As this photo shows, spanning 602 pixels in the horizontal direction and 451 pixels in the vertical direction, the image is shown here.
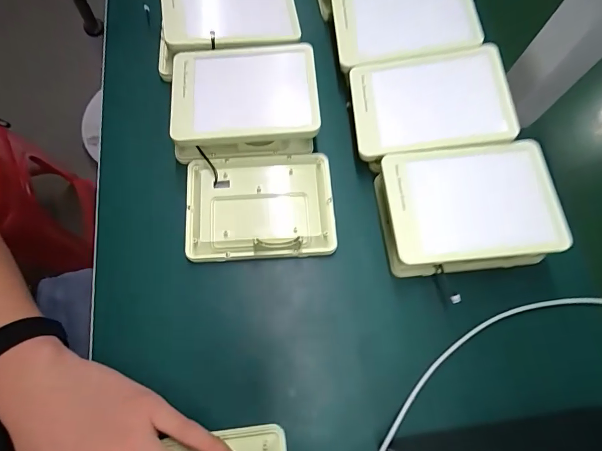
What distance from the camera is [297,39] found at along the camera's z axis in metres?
0.372

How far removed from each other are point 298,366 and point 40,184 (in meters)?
1.049

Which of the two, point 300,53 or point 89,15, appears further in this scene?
point 89,15

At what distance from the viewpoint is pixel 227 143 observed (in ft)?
1.124

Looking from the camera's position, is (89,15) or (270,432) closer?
(270,432)

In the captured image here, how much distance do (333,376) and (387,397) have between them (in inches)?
1.75

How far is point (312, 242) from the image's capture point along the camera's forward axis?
33.9 cm

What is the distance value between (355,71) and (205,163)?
172 millimetres

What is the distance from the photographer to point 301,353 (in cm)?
32.1

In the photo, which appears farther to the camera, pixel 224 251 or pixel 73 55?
pixel 73 55

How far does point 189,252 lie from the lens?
0.329 metres

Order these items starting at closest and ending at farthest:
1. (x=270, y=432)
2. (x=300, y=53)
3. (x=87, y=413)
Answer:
(x=87, y=413) < (x=270, y=432) < (x=300, y=53)

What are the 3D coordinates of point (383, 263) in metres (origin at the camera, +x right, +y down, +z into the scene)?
(0.074, 0.034, 0.346)

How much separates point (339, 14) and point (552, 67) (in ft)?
0.690

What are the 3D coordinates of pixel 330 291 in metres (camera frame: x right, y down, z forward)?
(0.026, 0.058, 0.336)

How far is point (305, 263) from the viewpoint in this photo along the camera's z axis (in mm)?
345

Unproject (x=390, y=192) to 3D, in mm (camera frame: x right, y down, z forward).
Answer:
(77, -29, 329)

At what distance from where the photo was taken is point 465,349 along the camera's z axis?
0.323m

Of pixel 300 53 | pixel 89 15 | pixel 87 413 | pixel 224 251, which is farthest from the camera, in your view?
pixel 89 15

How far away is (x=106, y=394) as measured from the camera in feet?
0.897

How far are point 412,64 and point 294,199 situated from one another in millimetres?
173

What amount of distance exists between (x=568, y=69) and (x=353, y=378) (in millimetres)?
308

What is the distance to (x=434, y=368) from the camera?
31.6cm
